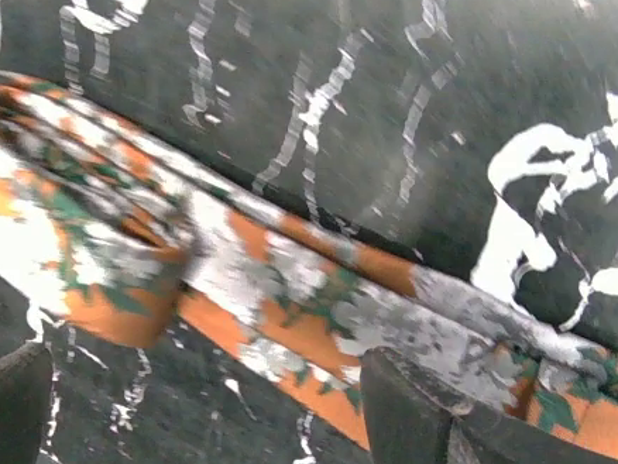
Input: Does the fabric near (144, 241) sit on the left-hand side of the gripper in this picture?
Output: yes
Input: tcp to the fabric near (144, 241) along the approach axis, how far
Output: 0.041 m
